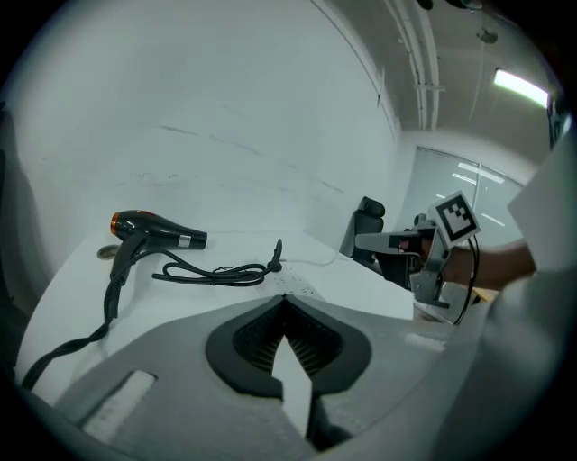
Between the point at (x=306, y=252) and the point at (x=206, y=253), the one that lies farther from the camera is the point at (x=306, y=252).
The z-distance from the camera to the point at (x=304, y=236) is 71.4 cm.
The actual distance between the point at (x=206, y=253) and the point at (x=304, y=236) is close to 49.0 cm.
Given the point at (x=351, y=236) and the point at (x=191, y=259), the farther one from the lens is the point at (x=351, y=236).
The point at (x=272, y=272) is at a depth of 30.0 cm.
